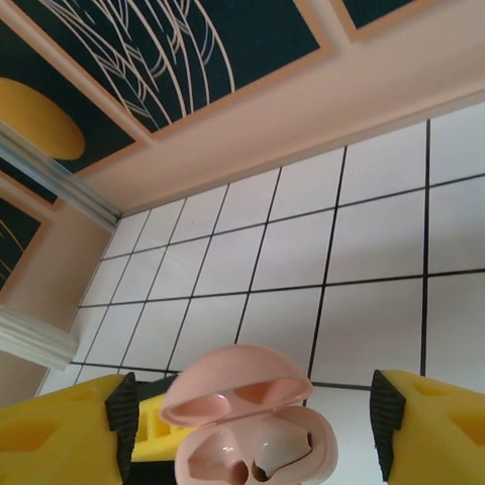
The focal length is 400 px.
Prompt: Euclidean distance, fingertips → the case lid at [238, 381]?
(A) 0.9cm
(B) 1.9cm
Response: (B)

